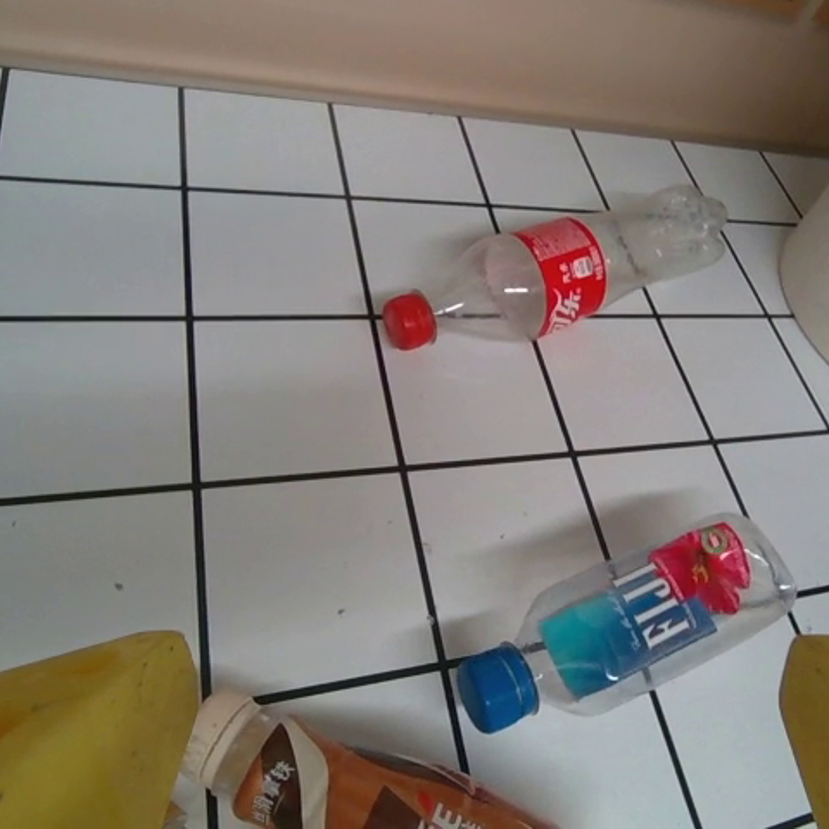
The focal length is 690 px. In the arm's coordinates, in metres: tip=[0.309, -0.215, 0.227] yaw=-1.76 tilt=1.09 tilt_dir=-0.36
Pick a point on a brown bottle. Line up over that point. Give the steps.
Brown bottle: at (287, 778)
Going straight down, the gripper lands at: (325, 796)
Error right in the picture ≈ -0.013 m
Error up in the picture ≈ 0.006 m
Picture right, in the arm's axes = (cos(yaw), sin(yaw)) = (cos(-1.76), sin(-1.76)) = (-0.188, -0.982)
Picture up, in the arm's axes = (-sin(yaw), cos(yaw)) = (0.982, -0.188)
Move = error right · picture right + error up · picture up = -0.013 · (-0.188, -0.982) + 0.006 · (0.982, -0.188) = (0.008, 0.012) m
New position = tip + move = (0.309, -0.215) + (0.008, 0.012) = (0.317, -0.203) m
Length of the move = √(0.008² + 0.012²) = 0.014 m
Lined up already (within 0.02 m)? 0.014 < 0.02, so yes
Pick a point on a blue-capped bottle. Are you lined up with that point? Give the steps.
Blue-capped bottle: at (641, 617)
Going straight down, the gripper lands at: (325, 796)
Error right in the picture ≈ 0.119 m
Error up in the picture ≈ 0.070 m
Picture right, in the arm's axes = (cos(yaw), sin(yaw)) = (cos(-1.76), sin(-1.76)) = (-0.188, -0.982)
Picture up, in the arm's axes = (-sin(yaw), cos(yaw)) = (0.982, -0.188)
Move = error right · picture right + error up · picture up = 0.119 · (-0.188, -0.982) + 0.070 · (0.982, -0.188) = (0.046, -0.130) m
New position = tip + move = (0.309, -0.215) + (0.046, -0.130) = (0.355, -0.345) m
Length of the move = √(0.046² + (-0.130)²) = 0.138 m
Lined up (within 0.02 m)? 0.138 ≥ 0.02, so no
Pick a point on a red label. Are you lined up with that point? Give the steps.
Red label: at (563, 246)
Going straight down, the gripper lands at: (325, 796)
Error right in the picture ≈ 0.095 m
Error up in the picture ≈ 0.280 m
Picture right, in the arm's axes = (cos(yaw), sin(yaw)) = (cos(-1.76), sin(-1.76)) = (-0.188, -0.982)
Picture up, in the arm's axes = (-sin(yaw), cos(yaw)) = (0.982, -0.188)
Move = error right · picture right + error up · picture up = 0.095 · (-0.188, -0.982) + 0.280 · (0.982, -0.188) = (0.257, -0.146) m
New position = tip + move = (0.309, -0.215) + (0.257, -0.146) = (0.566, -0.361) m
Length of the move = √(0.257² + (-0.146)²) = 0.296 m
Lined up (within 0.02 m)? 0.296 ≥ 0.02, so no
